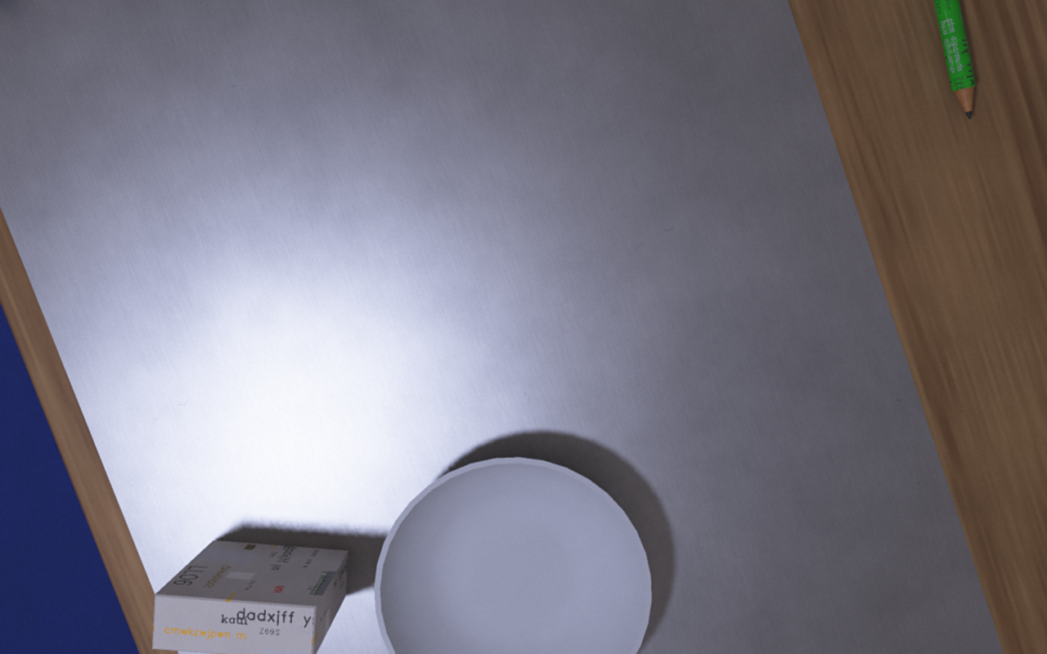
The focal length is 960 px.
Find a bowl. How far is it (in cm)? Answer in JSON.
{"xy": [513, 566], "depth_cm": 52.0}
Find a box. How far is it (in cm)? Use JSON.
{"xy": [251, 600], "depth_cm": 44.1}
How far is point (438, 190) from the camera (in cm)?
50.8
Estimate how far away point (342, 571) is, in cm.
50.6
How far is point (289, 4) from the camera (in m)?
0.501
